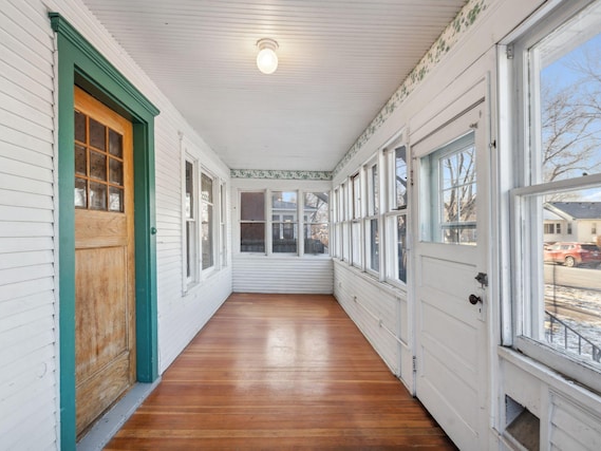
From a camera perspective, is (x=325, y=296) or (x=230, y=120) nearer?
(x=230, y=120)

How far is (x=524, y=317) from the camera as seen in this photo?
1.36 meters

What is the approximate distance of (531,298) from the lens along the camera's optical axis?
1.34 metres

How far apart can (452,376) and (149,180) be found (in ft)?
8.69

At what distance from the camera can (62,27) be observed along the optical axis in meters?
1.43

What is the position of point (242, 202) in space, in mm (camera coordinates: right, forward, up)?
(-1270, 6229, 507)

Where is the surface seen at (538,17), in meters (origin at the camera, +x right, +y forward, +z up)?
(0.98, 1.20, 0.86)

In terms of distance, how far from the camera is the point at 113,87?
1909mm

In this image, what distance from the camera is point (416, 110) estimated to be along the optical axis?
7.36ft

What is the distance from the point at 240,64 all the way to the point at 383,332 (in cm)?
279

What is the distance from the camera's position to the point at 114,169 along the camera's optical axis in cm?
214

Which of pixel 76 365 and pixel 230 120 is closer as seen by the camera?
pixel 76 365

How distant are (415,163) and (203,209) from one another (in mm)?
3164

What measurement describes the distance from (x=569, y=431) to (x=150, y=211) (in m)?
2.75

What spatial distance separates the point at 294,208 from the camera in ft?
20.5

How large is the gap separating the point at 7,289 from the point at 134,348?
1416 millimetres

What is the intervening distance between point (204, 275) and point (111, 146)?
2392mm

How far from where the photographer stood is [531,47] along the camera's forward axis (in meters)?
1.31

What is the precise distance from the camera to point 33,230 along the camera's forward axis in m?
1.28

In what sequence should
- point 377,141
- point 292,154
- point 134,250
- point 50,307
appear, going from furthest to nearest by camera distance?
point 292,154 > point 377,141 > point 134,250 > point 50,307

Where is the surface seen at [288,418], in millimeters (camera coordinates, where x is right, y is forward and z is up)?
(-85, 2055, -1385)

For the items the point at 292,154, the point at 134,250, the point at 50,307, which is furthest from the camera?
the point at 292,154

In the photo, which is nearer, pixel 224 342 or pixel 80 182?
pixel 80 182
